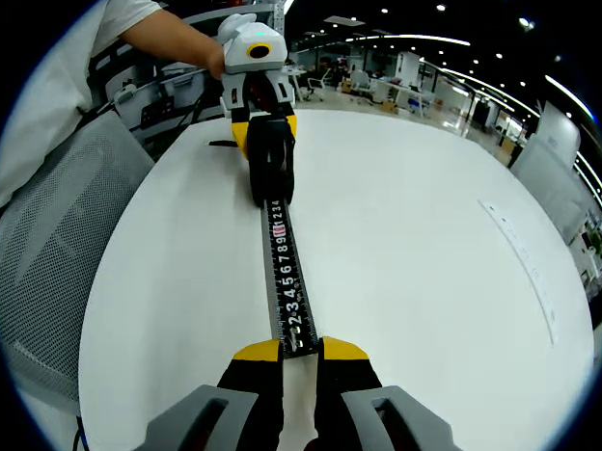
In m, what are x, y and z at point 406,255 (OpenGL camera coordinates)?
(0.100, -0.028, -0.174)

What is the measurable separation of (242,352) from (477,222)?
1.033 ft

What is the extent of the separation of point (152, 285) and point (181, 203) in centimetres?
12.4

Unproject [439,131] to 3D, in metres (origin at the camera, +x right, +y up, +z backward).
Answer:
(0.493, 0.346, -0.554)

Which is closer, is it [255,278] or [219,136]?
[255,278]

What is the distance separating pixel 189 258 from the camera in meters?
0.170

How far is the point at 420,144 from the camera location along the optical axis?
41.7 centimetres

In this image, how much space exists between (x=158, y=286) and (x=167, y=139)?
1.321 m

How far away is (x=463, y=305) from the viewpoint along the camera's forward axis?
133mm

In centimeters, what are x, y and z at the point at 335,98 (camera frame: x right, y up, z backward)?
(73.9, 279.3, -382.2)

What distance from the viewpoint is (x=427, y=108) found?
12.329ft

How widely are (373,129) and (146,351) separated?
23.05 inches

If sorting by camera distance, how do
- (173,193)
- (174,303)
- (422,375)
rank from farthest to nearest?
(173,193), (174,303), (422,375)

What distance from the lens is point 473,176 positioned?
12.82 inches

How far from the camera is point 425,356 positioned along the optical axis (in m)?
0.108

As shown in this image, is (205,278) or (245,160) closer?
(205,278)

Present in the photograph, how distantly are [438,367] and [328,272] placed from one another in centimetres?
12.4

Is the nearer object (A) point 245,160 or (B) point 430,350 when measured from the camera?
(B) point 430,350

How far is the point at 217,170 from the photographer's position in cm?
29.4

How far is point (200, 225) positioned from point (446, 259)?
26.2 cm

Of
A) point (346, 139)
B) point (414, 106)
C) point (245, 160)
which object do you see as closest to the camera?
point (245, 160)

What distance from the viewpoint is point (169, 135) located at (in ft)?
3.331

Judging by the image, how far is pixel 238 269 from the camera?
0.165 meters
